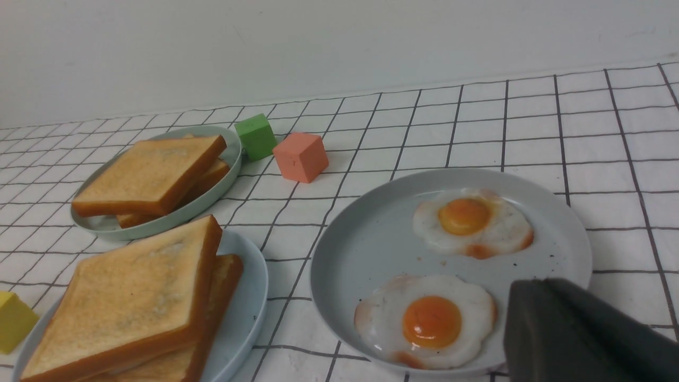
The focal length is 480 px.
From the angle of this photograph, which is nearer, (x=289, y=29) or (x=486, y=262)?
(x=486, y=262)

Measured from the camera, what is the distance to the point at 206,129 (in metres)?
0.576

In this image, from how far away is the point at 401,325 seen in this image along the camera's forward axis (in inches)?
11.93

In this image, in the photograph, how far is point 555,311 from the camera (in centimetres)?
8.3

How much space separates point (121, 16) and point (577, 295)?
0.678m

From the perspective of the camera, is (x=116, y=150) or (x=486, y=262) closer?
(x=486, y=262)

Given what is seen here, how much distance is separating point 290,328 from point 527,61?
38.4 cm

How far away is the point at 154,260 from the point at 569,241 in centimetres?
29.5

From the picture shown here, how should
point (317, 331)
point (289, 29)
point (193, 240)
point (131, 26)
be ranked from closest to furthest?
point (317, 331), point (193, 240), point (289, 29), point (131, 26)

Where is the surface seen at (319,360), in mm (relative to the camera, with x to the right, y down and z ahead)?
(-19, 102, 306)

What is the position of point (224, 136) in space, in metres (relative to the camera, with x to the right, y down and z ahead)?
(-0.144, -0.073, 0.554)

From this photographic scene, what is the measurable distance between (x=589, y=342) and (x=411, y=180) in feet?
1.077

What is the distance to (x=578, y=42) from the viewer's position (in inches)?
19.57

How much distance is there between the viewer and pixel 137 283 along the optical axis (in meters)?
0.341

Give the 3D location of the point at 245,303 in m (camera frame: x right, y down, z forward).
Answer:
(-0.078, 0.077, 0.359)

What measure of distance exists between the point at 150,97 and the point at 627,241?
62.7cm

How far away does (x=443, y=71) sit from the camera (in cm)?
55.5

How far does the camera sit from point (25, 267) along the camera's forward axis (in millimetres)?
473

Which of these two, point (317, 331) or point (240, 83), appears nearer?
point (317, 331)

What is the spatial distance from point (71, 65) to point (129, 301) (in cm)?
51.7

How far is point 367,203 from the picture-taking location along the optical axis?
395 millimetres

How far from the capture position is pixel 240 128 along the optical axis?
522mm

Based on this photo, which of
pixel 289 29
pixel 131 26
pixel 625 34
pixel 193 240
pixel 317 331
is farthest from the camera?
pixel 131 26
